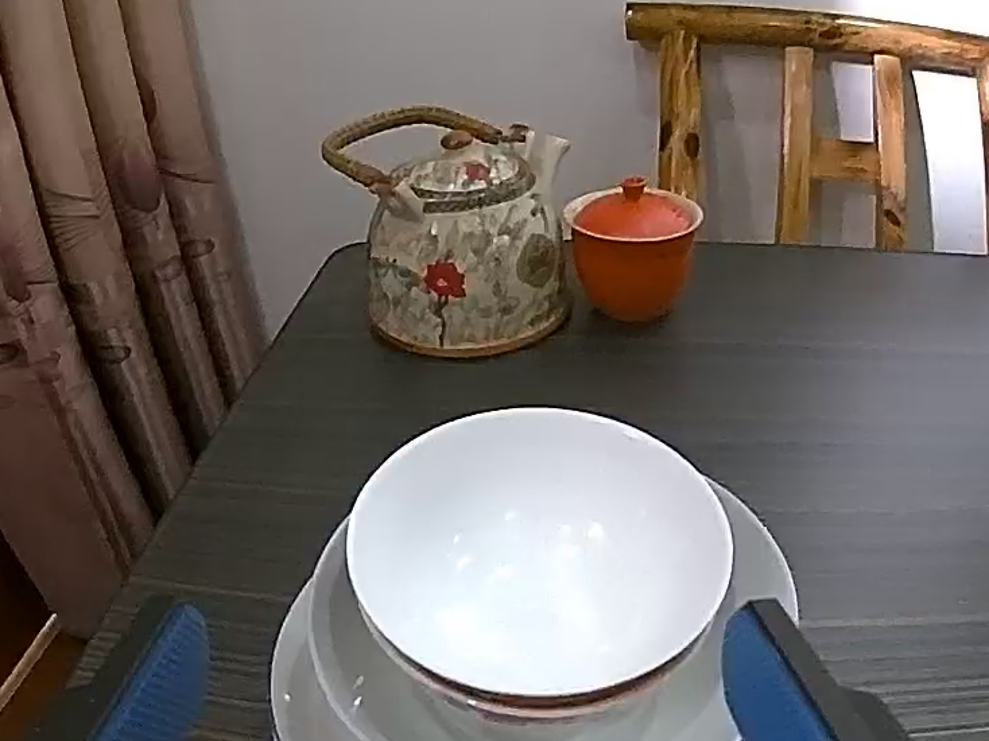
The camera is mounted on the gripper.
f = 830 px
If the robot grabbed the flowered teapot when it meant to grab the orange cup, did it err to the right or left? Left
If the orange cup is tapped gently on its right side as the camera sees it, so it shifts a bit, are the flowered teapot and the orange cup closer together or further apart afterwards? Closer together
